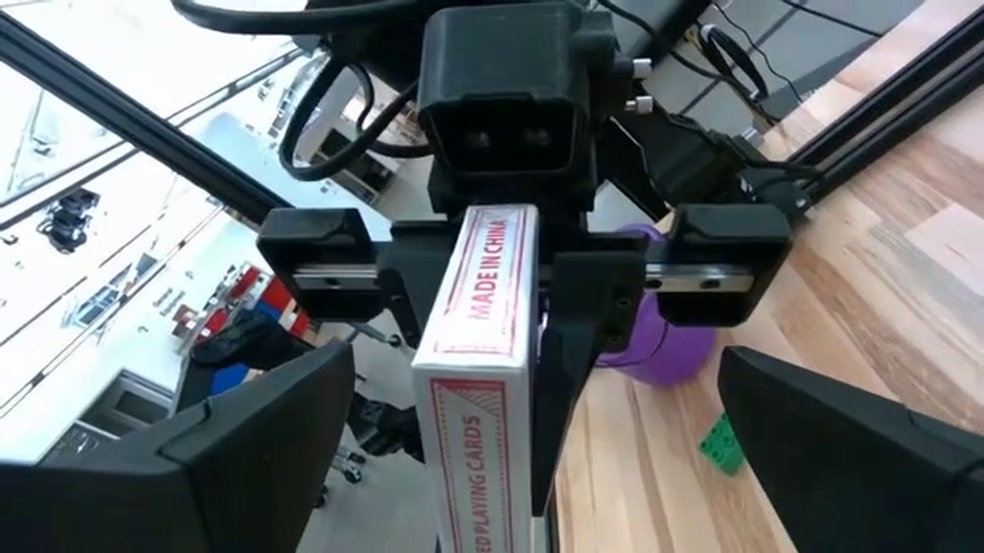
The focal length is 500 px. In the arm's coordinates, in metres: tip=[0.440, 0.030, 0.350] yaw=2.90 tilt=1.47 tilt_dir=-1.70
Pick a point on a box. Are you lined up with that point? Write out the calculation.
Box: pixel (480, 338)
Spot straight below the gripper: (542, 364)
Error right in the image ≈ 0.006 m, ignoring height (the point only appears left of the landing spot because of the viewpoint)
Error up in the image ≈ -0.018 m, ignoring height (the point only appears above the landing spot because of the viewpoint)
Image right, in the arm's axes = (cos(yaw), sin(yaw)) = (cos(2.90), sin(2.90)) = (-0.971, 0.239)
Image up, in the arm's axes = (-sin(yaw), cos(yaw)) = (-0.239, -0.971)
Move = error right * image right + error up * image up = 0.006 * (-0.971, 0.239) + (-0.018) * (-0.239, -0.971) = (-0.002, 0.019) m
New position = tip + move = (0.440, 0.030) + (-0.002, 0.019) = (0.438, 0.049) m
Distance to move = sqrt((-0.002)^2 + 0.019^2) = 0.019 m
Lined up (within 0.02 m)? 0.019 < 0.02, so yes
